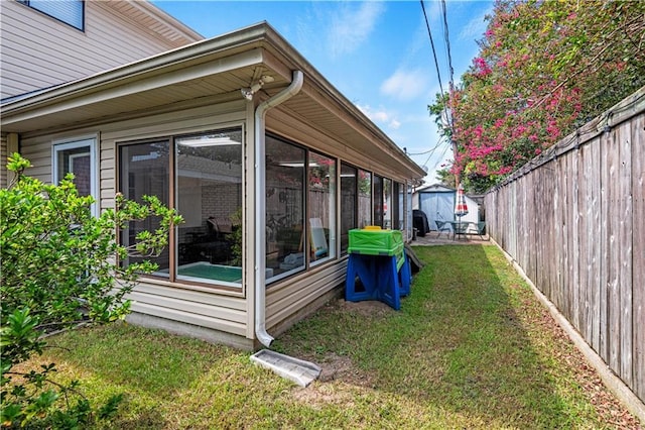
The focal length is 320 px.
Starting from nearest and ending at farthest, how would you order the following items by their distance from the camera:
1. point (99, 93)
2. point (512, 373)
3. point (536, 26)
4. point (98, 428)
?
point (98, 428), point (512, 373), point (99, 93), point (536, 26)

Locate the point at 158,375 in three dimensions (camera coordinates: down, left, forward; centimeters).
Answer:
(134, 137, 270)

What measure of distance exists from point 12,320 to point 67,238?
672 mm

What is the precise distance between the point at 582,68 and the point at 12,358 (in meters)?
6.04

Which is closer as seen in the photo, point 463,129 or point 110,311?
point 110,311

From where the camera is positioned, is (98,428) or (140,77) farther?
(140,77)

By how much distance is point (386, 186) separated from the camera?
8.30m

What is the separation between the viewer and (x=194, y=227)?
3.88 metres

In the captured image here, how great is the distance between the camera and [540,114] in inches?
238

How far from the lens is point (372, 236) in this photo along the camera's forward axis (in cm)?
445

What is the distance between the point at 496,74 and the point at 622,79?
302cm

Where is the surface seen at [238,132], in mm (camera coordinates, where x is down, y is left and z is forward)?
(-818, 838, 3219)

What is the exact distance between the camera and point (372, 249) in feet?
14.6

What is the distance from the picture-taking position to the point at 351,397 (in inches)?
96.5

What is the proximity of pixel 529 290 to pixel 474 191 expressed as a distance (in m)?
14.8

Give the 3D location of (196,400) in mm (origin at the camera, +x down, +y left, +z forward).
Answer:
(1370, 937, 2395)

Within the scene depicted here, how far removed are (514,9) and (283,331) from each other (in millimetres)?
6414

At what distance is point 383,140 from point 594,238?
342 centimetres

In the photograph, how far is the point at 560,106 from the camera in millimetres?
6023

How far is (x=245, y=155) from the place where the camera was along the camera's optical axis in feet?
10.4

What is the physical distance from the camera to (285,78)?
2.72m

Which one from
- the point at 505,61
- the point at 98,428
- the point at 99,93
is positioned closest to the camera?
the point at 98,428

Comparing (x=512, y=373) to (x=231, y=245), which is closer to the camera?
(x=512, y=373)
